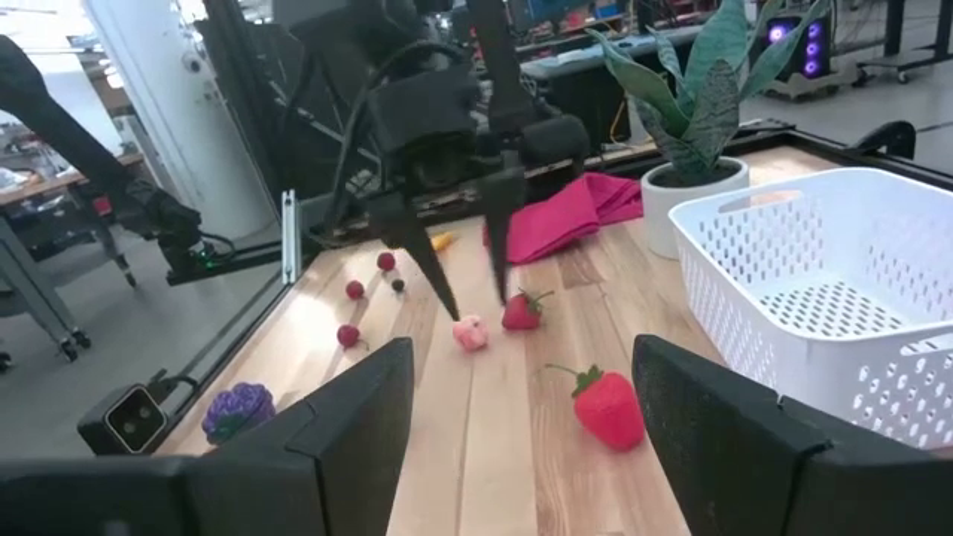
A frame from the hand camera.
Q: Is the straight-line distance from the robot's fingertips to the pink ball at most 40 centimeters?
A: yes
Q: Quick one: left or right to line the gripper up with the strawberry near (524,307)?
A: right
